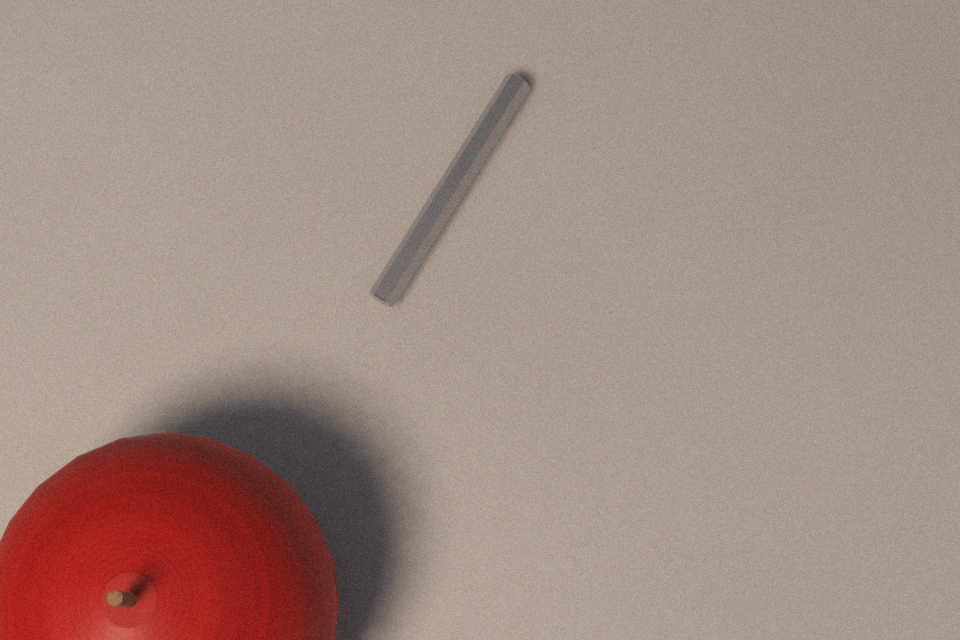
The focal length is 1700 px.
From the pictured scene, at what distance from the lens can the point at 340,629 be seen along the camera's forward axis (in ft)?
1.081

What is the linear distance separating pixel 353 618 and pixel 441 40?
0.120m

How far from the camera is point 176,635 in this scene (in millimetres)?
275

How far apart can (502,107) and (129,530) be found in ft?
0.393

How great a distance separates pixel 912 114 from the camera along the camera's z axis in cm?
34.9

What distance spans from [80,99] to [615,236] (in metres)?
0.114

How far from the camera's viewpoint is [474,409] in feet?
1.109

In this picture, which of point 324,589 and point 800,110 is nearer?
point 324,589

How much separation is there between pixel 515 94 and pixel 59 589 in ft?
0.447

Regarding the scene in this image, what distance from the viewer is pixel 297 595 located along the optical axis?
0.939 feet

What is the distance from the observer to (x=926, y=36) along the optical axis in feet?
1.156

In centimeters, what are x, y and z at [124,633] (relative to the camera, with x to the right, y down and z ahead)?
(-5.7, 5.1, 27.4)

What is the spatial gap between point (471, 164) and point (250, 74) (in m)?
0.051

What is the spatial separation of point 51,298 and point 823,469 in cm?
15.8

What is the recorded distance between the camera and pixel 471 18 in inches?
13.97

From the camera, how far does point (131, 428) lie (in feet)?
1.110

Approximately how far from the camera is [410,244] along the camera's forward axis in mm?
340

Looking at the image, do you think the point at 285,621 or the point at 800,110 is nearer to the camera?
the point at 285,621

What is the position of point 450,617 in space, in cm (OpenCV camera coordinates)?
(-0.6, 5.8, 33.0)

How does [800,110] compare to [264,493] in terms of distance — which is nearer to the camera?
[264,493]

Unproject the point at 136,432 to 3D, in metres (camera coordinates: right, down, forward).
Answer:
(-0.068, 0.022, 0.338)
